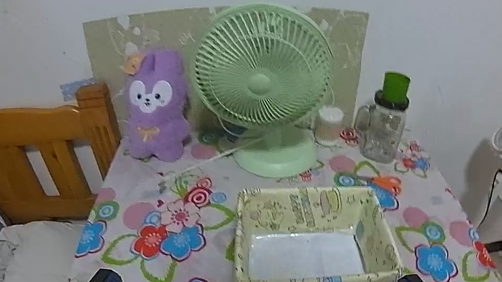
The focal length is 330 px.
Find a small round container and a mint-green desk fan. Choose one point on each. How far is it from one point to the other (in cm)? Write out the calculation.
Small round container: at (330, 125), depth: about 66.0 cm
Mint-green desk fan: at (263, 85), depth: about 44.7 cm
Offset across the image: about 14.6 cm
Depth offset = 66.0 - 44.7 = 21.3 cm
Total distance = sqrt(offset across the image^2 + depth offset^2) = sqrt(14.6^2 + 21.3^2) = 25.8 cm
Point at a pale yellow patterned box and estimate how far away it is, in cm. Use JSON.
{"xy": [315, 259], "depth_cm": 46.1}
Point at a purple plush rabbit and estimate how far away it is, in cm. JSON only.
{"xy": [154, 112], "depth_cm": 59.3}
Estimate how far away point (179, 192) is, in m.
0.58
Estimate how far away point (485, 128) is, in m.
0.78
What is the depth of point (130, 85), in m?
0.59
